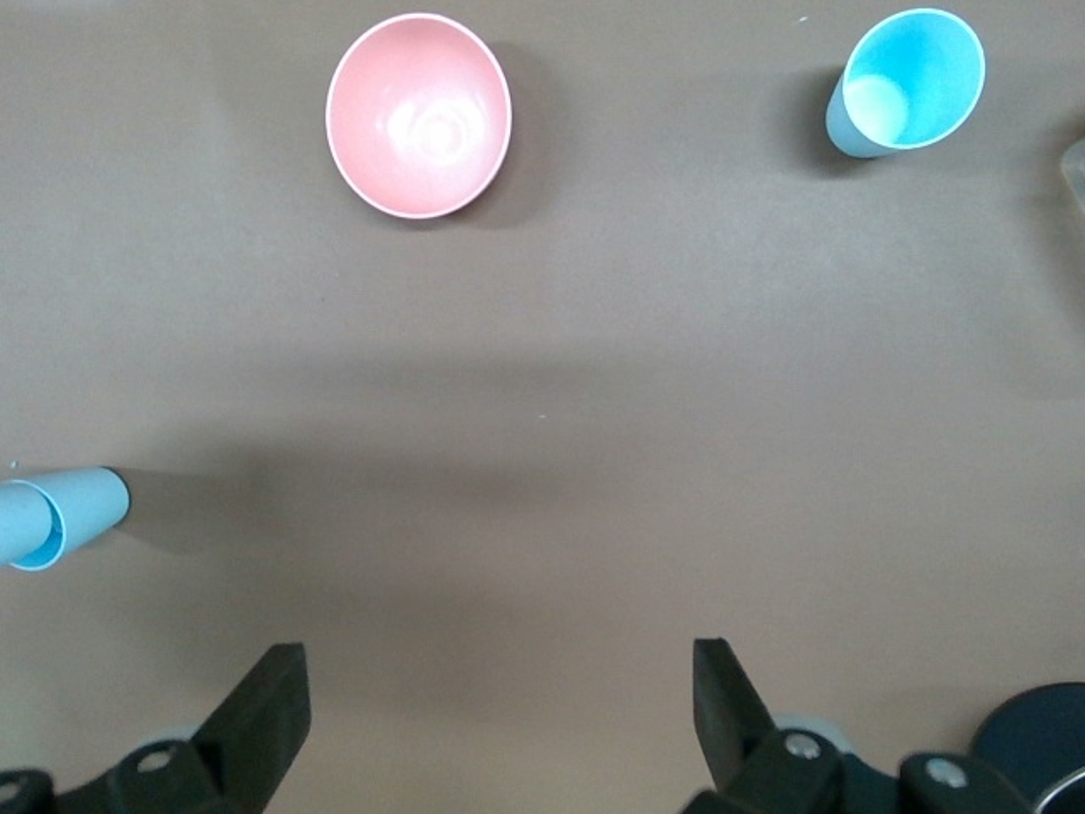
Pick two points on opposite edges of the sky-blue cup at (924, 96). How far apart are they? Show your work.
Actual size ≈ 8.4 cm
Edge pixels: (850, 59), (967, 118)
Size in pixels = sqrt((967 - 850)^2 + (118 - 59)^2) = 131 px
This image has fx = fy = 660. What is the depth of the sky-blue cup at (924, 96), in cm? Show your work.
Depth = focal length * actual size / size in pixels = 660 * 8.4 / 131 = 42.3 cm
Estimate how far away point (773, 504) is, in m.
0.510
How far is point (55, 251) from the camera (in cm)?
56.6
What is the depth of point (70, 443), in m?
0.600
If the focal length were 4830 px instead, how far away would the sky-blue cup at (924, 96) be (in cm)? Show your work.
Depth = focal length * actual size / size in pixels = 4830 * 8.4 / 131 = 309.7 cm
